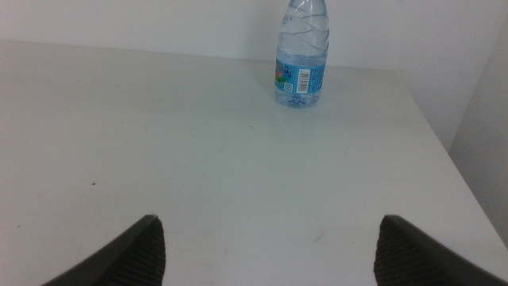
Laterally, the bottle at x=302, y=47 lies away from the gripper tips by 53 mm to the right.
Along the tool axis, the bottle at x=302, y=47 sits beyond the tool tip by 355 mm.
